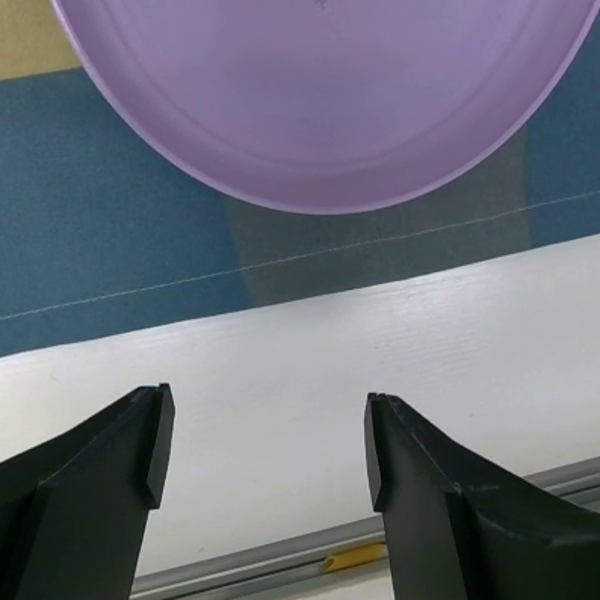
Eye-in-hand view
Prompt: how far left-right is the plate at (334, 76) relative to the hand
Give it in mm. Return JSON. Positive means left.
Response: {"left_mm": -23}

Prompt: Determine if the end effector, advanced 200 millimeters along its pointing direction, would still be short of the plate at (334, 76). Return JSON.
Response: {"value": false}

